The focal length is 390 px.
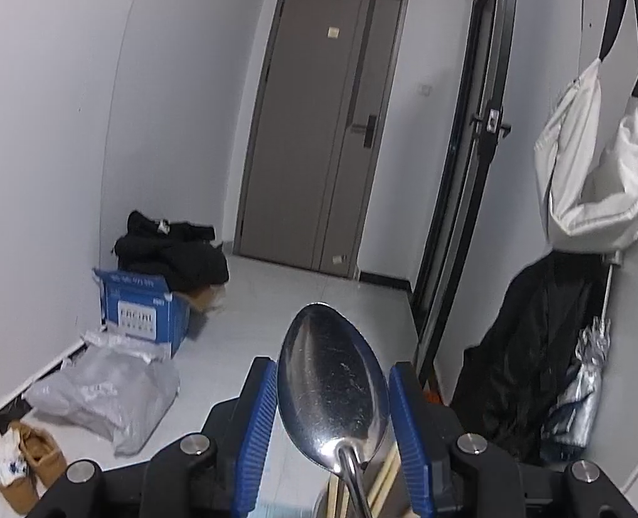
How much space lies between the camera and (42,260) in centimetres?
91.2

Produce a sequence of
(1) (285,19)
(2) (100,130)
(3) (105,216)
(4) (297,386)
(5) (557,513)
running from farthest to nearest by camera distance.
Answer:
(1) (285,19) > (3) (105,216) > (2) (100,130) > (4) (297,386) > (5) (557,513)

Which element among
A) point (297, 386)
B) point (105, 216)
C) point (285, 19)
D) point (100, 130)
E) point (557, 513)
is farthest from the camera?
point (285, 19)

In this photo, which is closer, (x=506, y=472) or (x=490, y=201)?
(x=506, y=472)

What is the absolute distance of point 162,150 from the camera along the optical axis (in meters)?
1.549

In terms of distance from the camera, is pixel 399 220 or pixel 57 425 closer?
pixel 57 425

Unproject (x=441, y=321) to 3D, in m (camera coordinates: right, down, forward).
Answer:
(0.353, 0.179, 1.070)

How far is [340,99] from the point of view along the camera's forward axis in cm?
236.9

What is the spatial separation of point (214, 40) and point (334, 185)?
3.982 feet

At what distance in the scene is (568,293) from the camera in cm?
49.6

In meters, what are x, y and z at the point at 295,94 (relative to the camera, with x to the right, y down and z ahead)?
(-0.162, -1.091, 2.400)

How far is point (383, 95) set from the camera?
2.322 m

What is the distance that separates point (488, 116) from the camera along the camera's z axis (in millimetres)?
902

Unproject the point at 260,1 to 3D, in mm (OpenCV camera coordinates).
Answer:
(-401, -1716, 2141)

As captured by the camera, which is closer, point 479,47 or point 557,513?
point 557,513

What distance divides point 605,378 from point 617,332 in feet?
0.244

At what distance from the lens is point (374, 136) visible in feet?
7.871

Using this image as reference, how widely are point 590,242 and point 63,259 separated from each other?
1.300 meters

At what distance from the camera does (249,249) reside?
271.3cm

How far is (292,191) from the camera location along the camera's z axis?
2.570m

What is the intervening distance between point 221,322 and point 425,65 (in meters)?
1.980

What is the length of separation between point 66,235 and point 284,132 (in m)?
1.739

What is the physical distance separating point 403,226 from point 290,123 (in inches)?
39.93
